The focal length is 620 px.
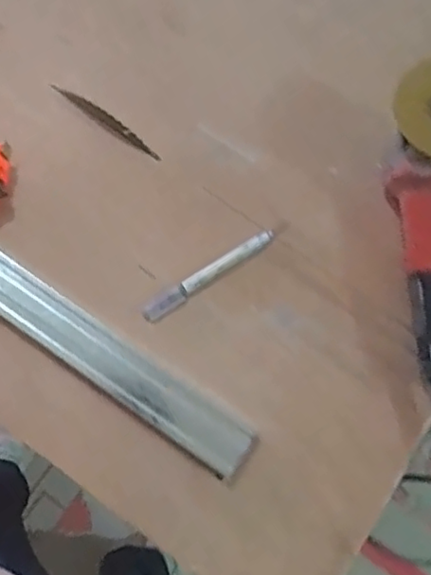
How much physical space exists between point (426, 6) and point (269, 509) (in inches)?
20.77

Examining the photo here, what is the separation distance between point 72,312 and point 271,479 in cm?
22.7

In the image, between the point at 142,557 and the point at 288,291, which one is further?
the point at 142,557

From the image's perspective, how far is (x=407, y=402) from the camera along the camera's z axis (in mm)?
587

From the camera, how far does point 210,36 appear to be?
2.240ft

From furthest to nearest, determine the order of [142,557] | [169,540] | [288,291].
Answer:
[142,557], [288,291], [169,540]

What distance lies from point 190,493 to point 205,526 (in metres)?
0.028

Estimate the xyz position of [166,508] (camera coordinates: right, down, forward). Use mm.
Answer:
(-45, 189, 548)

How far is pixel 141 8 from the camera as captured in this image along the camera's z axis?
643 millimetres

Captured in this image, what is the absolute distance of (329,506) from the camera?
554 millimetres

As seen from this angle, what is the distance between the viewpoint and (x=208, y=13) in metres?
0.674

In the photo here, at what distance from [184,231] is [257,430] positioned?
21.1cm

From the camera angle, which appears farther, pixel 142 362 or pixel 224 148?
pixel 224 148

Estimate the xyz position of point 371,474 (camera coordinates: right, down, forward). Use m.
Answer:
(0.129, 0.157, 0.564)

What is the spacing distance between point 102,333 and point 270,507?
206 mm

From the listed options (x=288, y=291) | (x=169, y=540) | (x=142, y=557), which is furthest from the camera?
(x=142, y=557)

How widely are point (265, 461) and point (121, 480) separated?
0.126m

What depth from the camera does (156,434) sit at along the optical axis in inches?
22.23

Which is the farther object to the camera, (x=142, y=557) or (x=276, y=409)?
(x=142, y=557)

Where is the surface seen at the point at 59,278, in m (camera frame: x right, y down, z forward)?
(-0.172, -0.010, 0.662)

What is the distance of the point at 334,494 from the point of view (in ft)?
1.820

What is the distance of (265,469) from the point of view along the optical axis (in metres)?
0.558

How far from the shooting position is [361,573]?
1.232m
